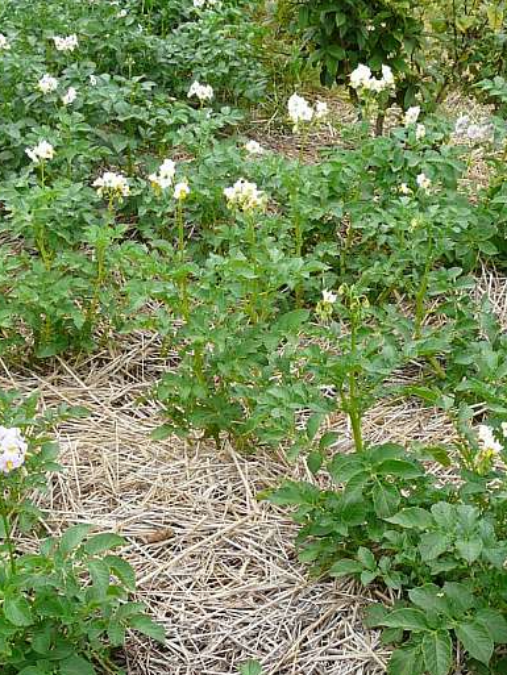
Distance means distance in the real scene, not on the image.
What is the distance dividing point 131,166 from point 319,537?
6.14 ft

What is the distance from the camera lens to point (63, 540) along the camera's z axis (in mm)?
2039

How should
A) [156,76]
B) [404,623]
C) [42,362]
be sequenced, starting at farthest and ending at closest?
[156,76]
[42,362]
[404,623]

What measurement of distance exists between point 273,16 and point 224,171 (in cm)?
154

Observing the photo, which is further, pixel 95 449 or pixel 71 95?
pixel 71 95

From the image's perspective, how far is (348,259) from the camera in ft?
10.7

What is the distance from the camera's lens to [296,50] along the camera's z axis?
4.19 metres

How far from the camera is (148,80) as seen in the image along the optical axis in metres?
3.89

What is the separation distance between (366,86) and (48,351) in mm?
1250

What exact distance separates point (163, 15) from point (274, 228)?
5.17ft

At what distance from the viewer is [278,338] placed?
263cm

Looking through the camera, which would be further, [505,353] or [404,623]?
[505,353]

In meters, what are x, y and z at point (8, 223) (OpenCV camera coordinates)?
(-0.72, -0.33, 3.19)

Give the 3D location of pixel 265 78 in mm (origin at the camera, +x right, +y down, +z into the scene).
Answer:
(47, -966, 4152)

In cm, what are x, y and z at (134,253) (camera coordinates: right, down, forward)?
(-32, -22, 288)

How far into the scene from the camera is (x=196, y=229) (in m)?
3.48

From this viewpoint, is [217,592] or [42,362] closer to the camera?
[217,592]

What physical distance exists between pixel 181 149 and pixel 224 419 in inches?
63.4

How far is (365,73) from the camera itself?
10.7 feet

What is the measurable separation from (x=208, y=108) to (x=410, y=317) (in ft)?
3.71

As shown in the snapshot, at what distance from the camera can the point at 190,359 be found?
265 centimetres

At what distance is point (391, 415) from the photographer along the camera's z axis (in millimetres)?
2796

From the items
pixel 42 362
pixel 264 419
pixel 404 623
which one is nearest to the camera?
pixel 404 623
